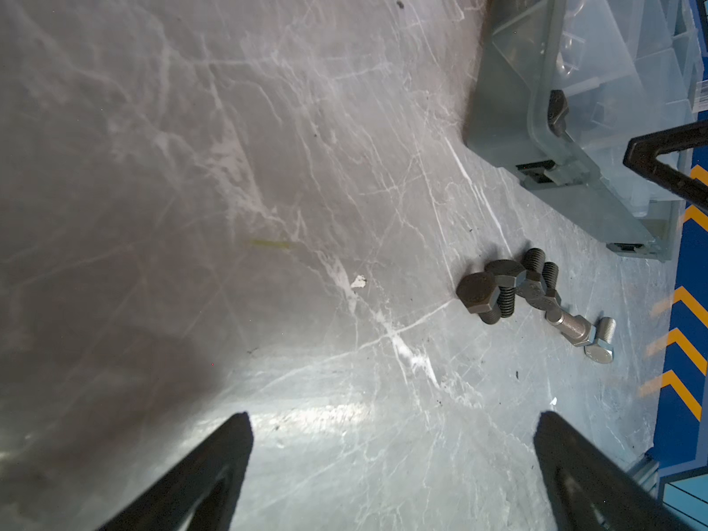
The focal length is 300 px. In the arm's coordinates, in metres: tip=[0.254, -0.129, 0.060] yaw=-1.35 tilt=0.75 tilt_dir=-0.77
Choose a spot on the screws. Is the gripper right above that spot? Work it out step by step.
Screws: pixel (477, 294)
Going straight down, the gripper lands at: (323, 374)
Offset right in the image ≈ 0.088 m
Offset up in the image ≈ 0.025 m
Image right, in the arm's axes = (cos(yaw), sin(yaw)) = (cos(-1.35), sin(-1.35)) = (0.219, -0.976)
Image up, in the arm's axes = (-sin(yaw), cos(yaw)) = (0.976, 0.219)
Move = offset right × image right + offset up × image up = 0.088 × (0.219, -0.976) + 0.025 × (0.976, 0.219) = (0.044, -0.080) m
Target = tip + move = (0.254, -0.129) + (0.044, -0.080) = (0.298, -0.209) m
Distance to move = √(0.044² + (-0.080)²) = 0.091 m
Lined up (within 0.02 m)? 0.091 ≥ 0.02, so no
